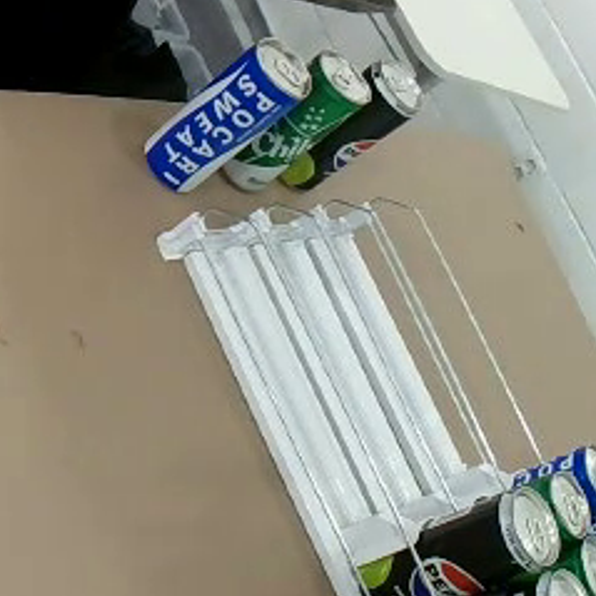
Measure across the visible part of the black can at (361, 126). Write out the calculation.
True span ≈ 12.9 cm
Edge pixels: (313, 186), (407, 70)
Apparent span = sqrt((407 - 313)^2 + (186 - 70)^2) = 149 px
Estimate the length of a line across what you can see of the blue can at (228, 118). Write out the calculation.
True span ≈ 5.1 cm
Edge pixels: (202, 89), (249, 142)
Apparent span = sqrt((249 - 202)^2 + (142 - 89)^2) = 71 px
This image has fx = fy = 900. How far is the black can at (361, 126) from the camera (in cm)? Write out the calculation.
Distance from the camera = focal length * true span / apparent span = 900 * 12.9 / 149 = 77.9 cm
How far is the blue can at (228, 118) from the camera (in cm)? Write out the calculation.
Distance from the camera = focal length * true span / apparent span = 900 * 5.1 / 71 = 64.6 cm
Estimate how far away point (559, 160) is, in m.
2.139
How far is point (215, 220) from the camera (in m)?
0.692
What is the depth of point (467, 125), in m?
2.260
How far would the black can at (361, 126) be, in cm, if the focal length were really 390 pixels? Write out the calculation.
Distance from the camera = focal length * true span / apparent span = 390 * 12.9 / 149 = 33.8 cm
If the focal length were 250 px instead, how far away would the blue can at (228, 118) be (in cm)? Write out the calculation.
Distance from the camera = focal length * true span / apparent span = 250 * 5.1 / 71 = 18.0 cm
